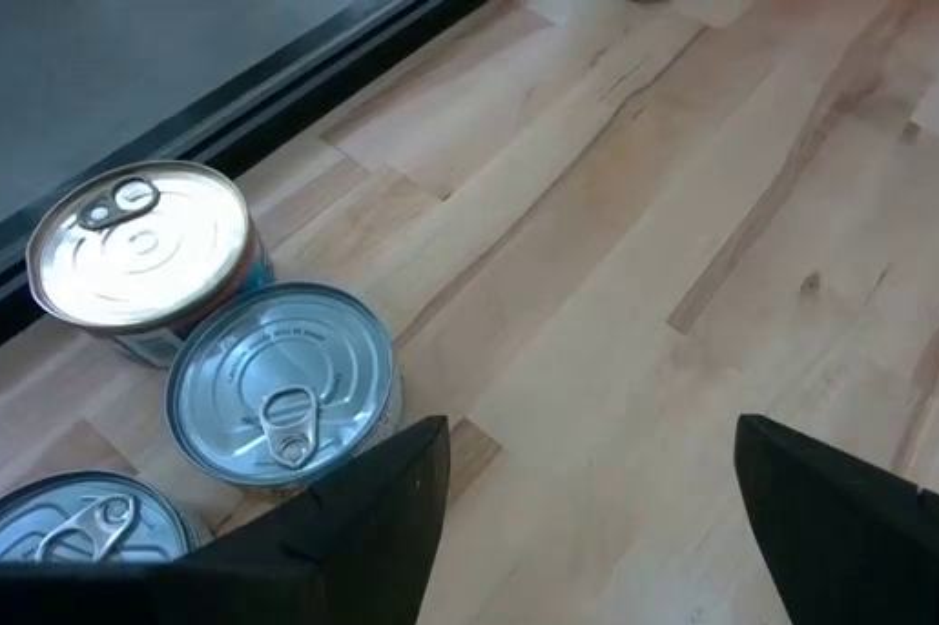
Fingertips: closer than 30 centimetres to the low round food can at [86, 516]? -> yes
